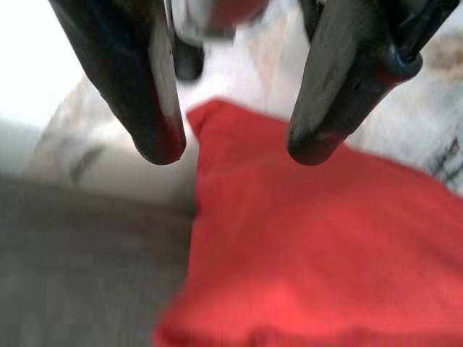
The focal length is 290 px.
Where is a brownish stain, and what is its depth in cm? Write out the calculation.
Position in the image: (444, 58)
Endpoints: (444, 34), (444, 73)
Size in pixels = 73 - 34 = 39 px
True size ≈ 9.5 cm
Depth = focal length · true size / size in pixels = 290 · 9.5 / 39 = 70.6 cm
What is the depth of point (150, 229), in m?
0.31
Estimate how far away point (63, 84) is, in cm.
58.0
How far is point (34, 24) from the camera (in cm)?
54.8
